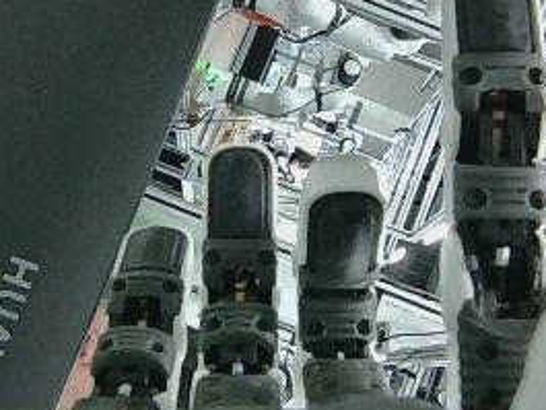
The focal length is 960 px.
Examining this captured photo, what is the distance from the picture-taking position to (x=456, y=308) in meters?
0.178

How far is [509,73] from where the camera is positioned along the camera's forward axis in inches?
6.99

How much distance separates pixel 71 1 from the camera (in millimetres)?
606

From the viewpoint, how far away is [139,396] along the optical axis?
0.188 metres

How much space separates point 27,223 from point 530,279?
18.04 inches

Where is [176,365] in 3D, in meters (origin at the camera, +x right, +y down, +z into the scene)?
(-0.020, 0.034, 0.202)

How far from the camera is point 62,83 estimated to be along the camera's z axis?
0.599 meters

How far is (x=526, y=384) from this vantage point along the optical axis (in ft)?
0.320

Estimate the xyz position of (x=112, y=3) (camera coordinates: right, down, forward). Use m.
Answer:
(-0.103, -0.129, 0.606)

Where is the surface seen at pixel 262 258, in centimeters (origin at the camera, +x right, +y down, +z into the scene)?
(-0.2, 1.2, 22.3)

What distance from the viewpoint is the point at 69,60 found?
1.972ft

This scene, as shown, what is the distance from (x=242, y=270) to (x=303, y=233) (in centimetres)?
1.7

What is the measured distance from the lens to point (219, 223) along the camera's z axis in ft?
0.745

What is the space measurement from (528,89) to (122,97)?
1.469ft

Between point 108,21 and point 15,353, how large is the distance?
0.214m

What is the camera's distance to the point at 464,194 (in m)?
0.177

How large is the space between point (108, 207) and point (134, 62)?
93mm
